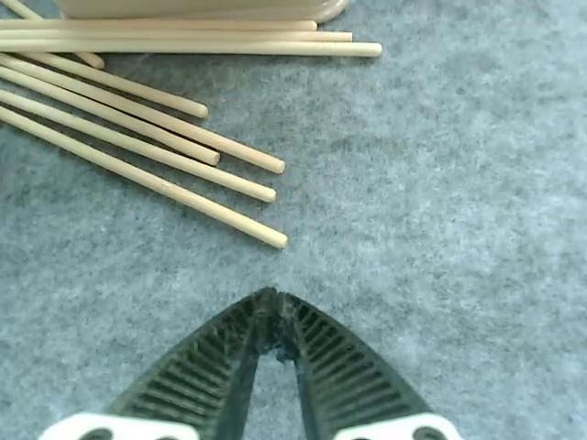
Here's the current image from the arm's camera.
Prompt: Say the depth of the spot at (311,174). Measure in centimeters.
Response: Estimated at 17 cm.

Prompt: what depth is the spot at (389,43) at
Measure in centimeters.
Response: Looks like 18 cm.

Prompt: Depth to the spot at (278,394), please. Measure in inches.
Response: Depth: 6 in.

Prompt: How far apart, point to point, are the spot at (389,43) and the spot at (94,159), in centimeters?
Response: Around 14 cm.

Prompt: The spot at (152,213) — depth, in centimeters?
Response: It's about 17 cm away.

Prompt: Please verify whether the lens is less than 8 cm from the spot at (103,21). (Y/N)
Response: N

